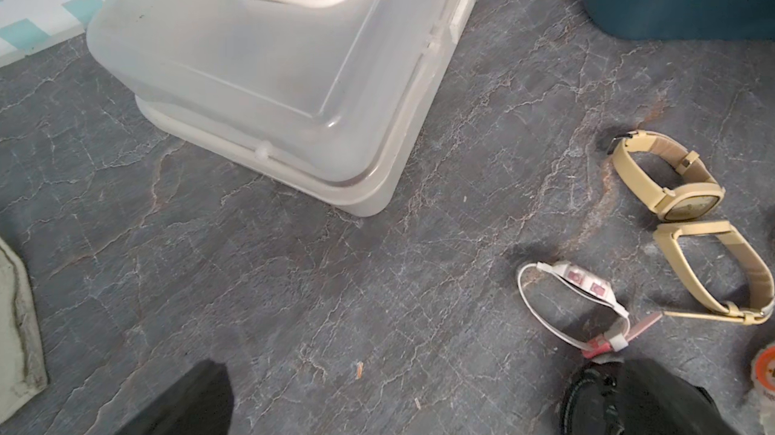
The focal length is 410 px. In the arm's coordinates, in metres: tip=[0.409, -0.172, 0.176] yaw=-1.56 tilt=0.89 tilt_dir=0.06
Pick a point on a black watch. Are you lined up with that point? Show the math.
Black watch: at (595, 426)
Where the gripper would land if lowered straight down: (435, 363)
Gap right in the image ~ 0.078 m
Gap up in the image ~ -0.026 m
Image right, in the arm's axes = (cos(yaw), sin(yaw)) = (cos(-1.56), sin(-1.56)) = (0.011, -1.000)
Image up, in the arm's axes = (-sin(yaw), cos(yaw)) = (1.000, 0.011)
Move = gap right * image right + gap up * image up = 0.078 * (0.011, -1.000) + (-0.026) * (1.000, 0.011) = (-0.025, -0.078) m
Target = tip + move = (0.409, -0.172) + (-0.025, -0.078) = (0.384, -0.250) m
Distance to move = sqrt((-0.025)**2 + (-0.078)**2) = 0.082 m
Lined up (within 0.02 m)? 0.082 >= 0.02, so no
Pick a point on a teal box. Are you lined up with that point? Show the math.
Teal box: at (711, 7)
Where the gripper would land if lowered straight down: (435, 363)
Gap right in the image ~ 0.185 m
Gap up in the image ~ 0.196 m
Image right, in the arm's axes = (cos(yaw), sin(yaw)) = (cos(-1.56), sin(-1.56)) = (0.011, -1.000)
Image up, in the arm's axes = (-sin(yaw), cos(yaw)) = (1.000, 0.011)
Move = gap right * image right + gap up * image up = 0.185 * (0.011, -1.000) + 0.196 * (1.000, 0.011) = (0.198, -0.183) m
Target = tip + move = (0.409, -0.172) + (0.198, -0.183) = (0.607, -0.355) m
Distance to move = sqrt(0.198**2 + (-0.183)**2) = 0.270 m
Lined up (within 0.02 m)? 0.270 >= 0.02, so no
